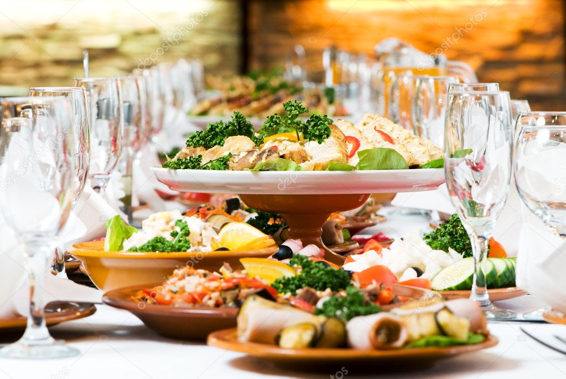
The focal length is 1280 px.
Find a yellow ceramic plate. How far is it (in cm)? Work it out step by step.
Pixel: (150, 262)
Opposite edges: (72, 254), (275, 251)
Span in pixels = sqrt((275 - 72)^2 + (254 - 251)^2) = 203 px
Physical span ≈ 19.5 cm
Depth = focal length * physical span / span in pixels = 1280 * 19.5 / 203 = 123.0 cm
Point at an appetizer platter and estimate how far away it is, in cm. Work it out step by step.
Pixel: (304, 164)
Opposite edges: (152, 169), (442, 164)
Span in pixels = sqrt((442 - 152)^2 + (169 - 164)^2) = 290 px
Physical span ≈ 32.3 cm
Depth = focal length * physical span / span in pixels = 1280 * 32.3 / 290 = 142.6 cm
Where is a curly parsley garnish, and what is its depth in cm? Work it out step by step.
Pixel: (312, 277)
Opposite edges: (271, 283), (349, 276)
Span in pixels = sqrt((349 - 271)^2 + (283 - 276)^2) = 78 px
Physical span ≈ 6.7 cm
Depth = focal length * physical span / span in pixels = 1280 * 6.7 / 78 = 109.9 cm
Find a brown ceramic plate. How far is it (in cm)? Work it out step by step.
Pixel: (343, 353)
Opposite edges: (209, 344), (494, 344)
Span in pixels = 494 - 209 = 285 px
Physical span ≈ 22.0 cm
Depth = focal length * physical span / span in pixels = 1280 * 22.0 / 285 = 98.8 cm
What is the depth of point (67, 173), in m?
1.06
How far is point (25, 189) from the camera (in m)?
1.04
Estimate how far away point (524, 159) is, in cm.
120.4
